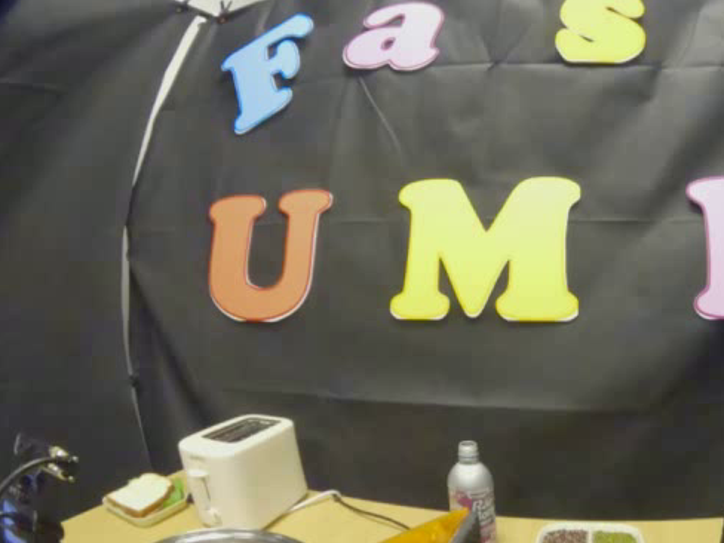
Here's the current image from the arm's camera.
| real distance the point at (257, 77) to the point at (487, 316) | 94.1 centimeters |
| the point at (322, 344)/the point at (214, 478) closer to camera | The point at (214, 478) |
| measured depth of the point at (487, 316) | 84.2 centimeters |
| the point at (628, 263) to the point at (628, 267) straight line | 0.9 centimeters |
